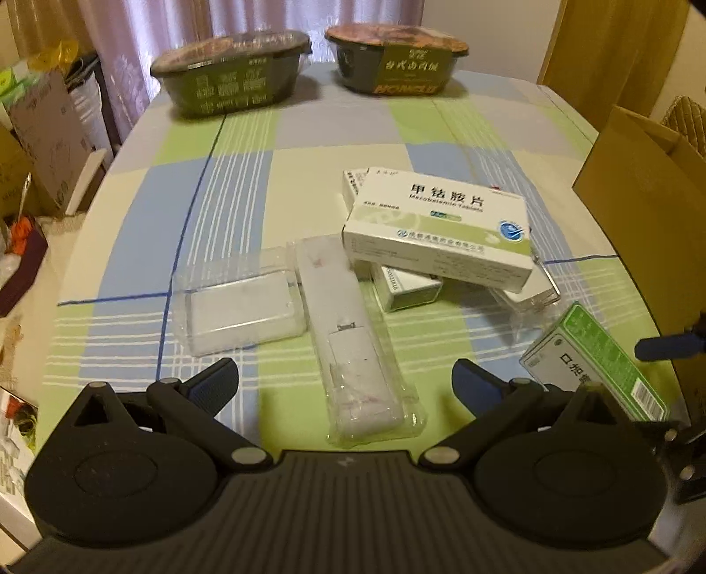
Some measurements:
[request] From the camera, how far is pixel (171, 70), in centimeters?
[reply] 26.4 cm
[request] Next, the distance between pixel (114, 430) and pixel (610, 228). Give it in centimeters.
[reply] 42.3 cm
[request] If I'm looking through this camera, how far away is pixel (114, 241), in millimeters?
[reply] 237 mm
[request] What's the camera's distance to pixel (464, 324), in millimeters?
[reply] 221 mm
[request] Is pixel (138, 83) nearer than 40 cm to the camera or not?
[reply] nope
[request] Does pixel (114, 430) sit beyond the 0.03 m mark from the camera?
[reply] yep
